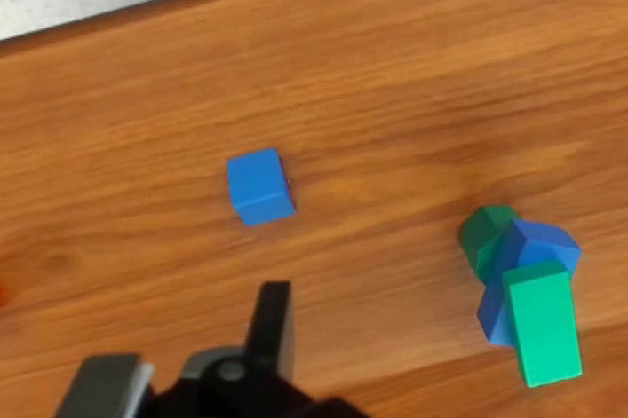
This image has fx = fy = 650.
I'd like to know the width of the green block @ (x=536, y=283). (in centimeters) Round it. Approximately 3 centimeters
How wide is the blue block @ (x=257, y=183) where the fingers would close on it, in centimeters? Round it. Approximately 3 centimeters
